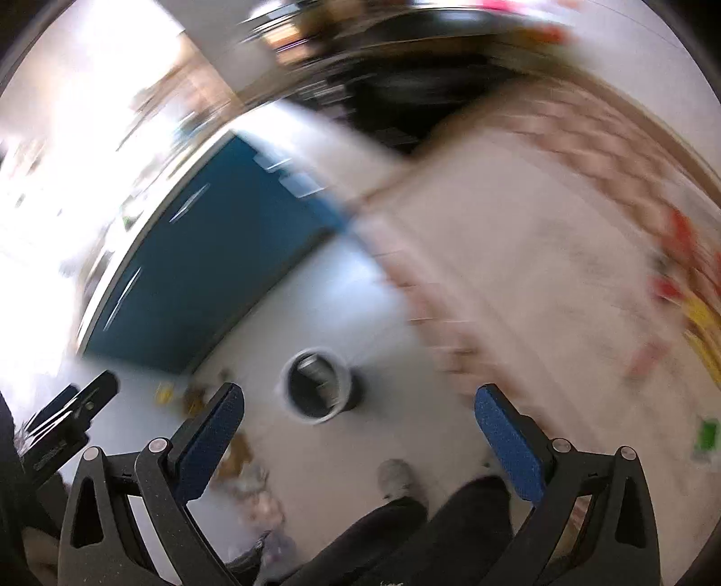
Work out how far the spot at pixel <402, 342> is from the camera's viewpoint.
Roughly 42 inches.
Depth of the spot at pixel <235, 519> from the viewer?
Roughly 35 inches.
what is distance of the spot at pixel <279, 103> to the camera
Roughly 24 inches.
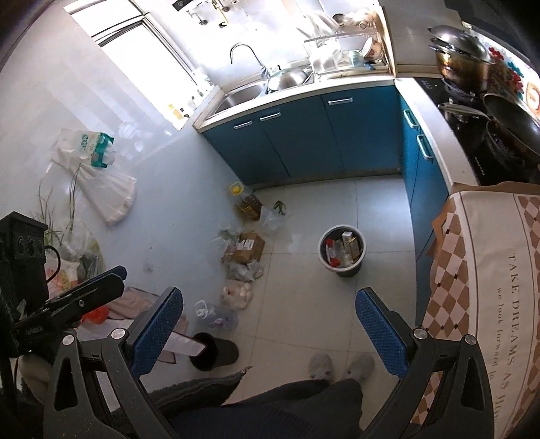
Work out how far the spot at pixel <258, 110> is from the camera's viewpoint.
Roughly 41 inches.
Depth of the spot at pixel <216, 239> from the viewer?
Roughly 54 inches.
what is distance of the spot at pixel <144, 189> to the camera
Roughly 36 inches.
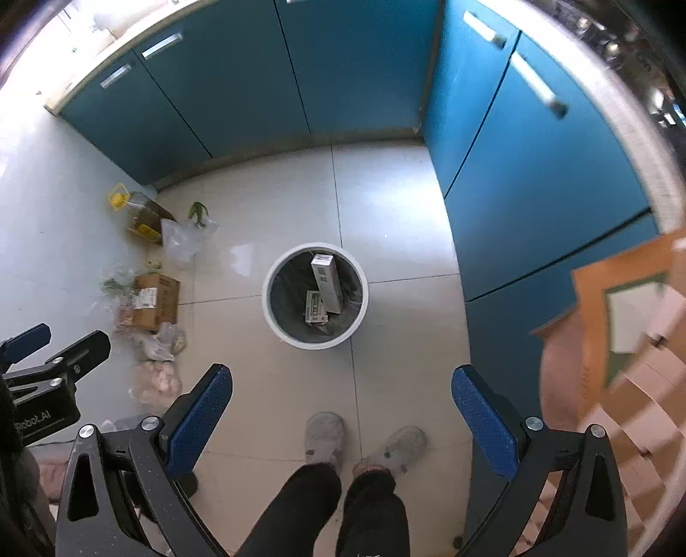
Work out how far the spot at pixel <305, 129> is from the camera's viewpoint.
Roughly 33 inches.
Depth of the spot at pixel <392, 84> from the viewer?
Roughly 25 inches.
what is distance of the spot at pixel <177, 366> to the camera
Roughly 34 inches.
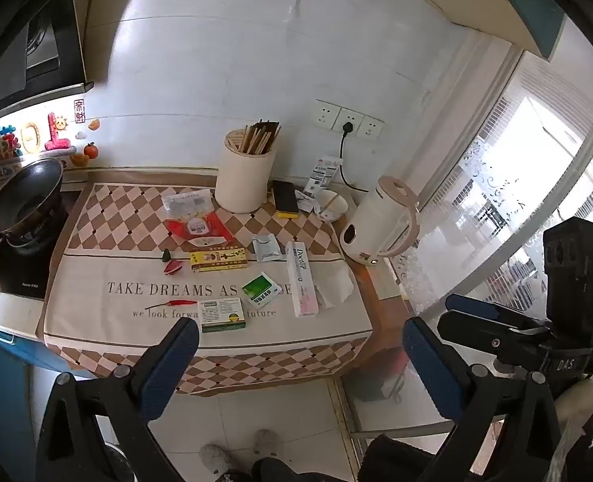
Work out how far the spot at pixel <264, 107> is from the camera's viewpoint.
Roughly 24 inches.
Depth of the spot at pixel <228, 50> from the viewer?
Roughly 18 inches.
what is distance of the spot at pixel <312, 312> to the camera
Roughly 21 inches.
